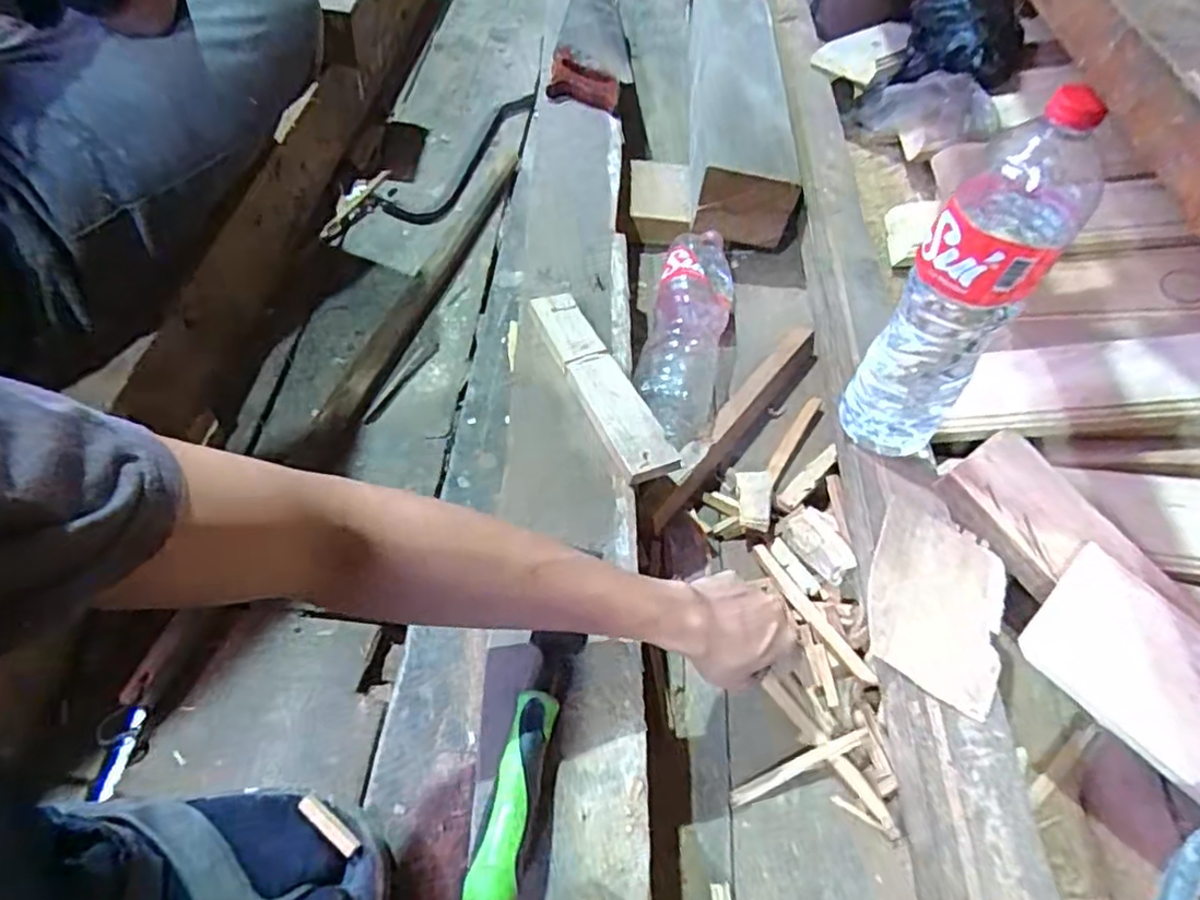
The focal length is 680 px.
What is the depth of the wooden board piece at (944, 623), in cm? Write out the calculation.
Opposite edges: (896, 495), (981, 722)
Actual span ~ 19.4 cm
Span in the image = sqrt((981 - 896)**2 + (722 - 495)**2) = 242 px
Distance = focal length * actual span / span in the image = 680 * 19.4 / 242 = 54.5 cm
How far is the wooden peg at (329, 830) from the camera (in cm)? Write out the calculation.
Opposite edges: (302, 797), (355, 852)
Actual span ~ 5.4 cm
Span in the image = sqrt((355 - 302)**2 + (852 - 797)**2) = 76 px
Distance = focal length * actual span / span in the image = 680 * 5.4 / 76 = 48.3 cm
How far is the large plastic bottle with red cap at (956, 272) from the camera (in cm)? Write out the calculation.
Opposite edges: (1094, 90), (861, 448)
Actual span ~ 33.3 cm
Span in the image = sqrt((1094 - 861)**2 + (448 - 90)**2) = 427 px
Distance = focal length * actual span / span in the image = 680 * 33.3 / 427 = 53.0 cm
